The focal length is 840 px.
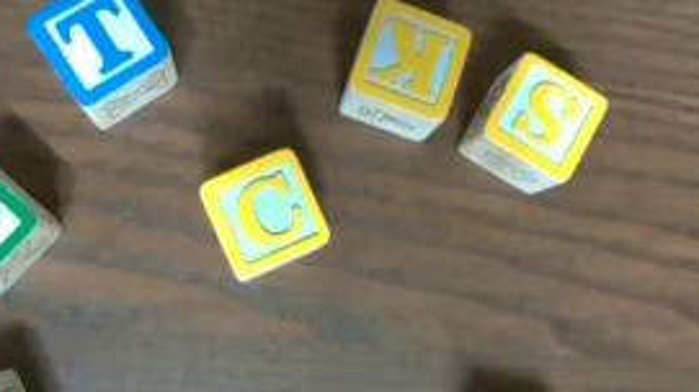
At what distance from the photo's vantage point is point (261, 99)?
0.902 ft

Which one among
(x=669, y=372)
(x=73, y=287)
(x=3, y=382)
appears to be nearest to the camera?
(x=3, y=382)

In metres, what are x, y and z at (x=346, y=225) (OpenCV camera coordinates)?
(-0.001, 0.010, 0.273)

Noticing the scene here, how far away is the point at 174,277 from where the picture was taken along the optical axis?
0.264m

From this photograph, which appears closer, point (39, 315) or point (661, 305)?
point (39, 315)

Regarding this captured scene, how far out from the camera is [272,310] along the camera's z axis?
0.266m

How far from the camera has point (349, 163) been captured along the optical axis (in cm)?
27.6

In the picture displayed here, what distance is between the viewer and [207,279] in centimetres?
26.5

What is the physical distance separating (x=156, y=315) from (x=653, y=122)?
179 mm

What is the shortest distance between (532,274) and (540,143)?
1.95 inches

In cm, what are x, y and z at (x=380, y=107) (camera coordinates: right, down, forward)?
(0.9, -2.6, 25.5)

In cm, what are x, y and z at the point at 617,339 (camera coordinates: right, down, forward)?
(9.0, 4.8, 27.9)

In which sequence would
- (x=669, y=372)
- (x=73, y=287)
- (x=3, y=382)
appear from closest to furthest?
(x=3, y=382) → (x=73, y=287) → (x=669, y=372)

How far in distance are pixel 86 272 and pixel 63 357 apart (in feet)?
0.090

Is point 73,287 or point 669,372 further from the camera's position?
point 669,372

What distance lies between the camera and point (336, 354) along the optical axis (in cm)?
26.7

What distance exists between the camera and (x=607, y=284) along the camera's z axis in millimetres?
281

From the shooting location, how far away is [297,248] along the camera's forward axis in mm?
240

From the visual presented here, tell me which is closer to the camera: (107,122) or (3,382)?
(3,382)

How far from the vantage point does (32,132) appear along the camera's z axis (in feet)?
0.868

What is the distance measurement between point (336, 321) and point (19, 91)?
12.3 centimetres

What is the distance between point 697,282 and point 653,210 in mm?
29

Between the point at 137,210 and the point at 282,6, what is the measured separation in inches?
3.19
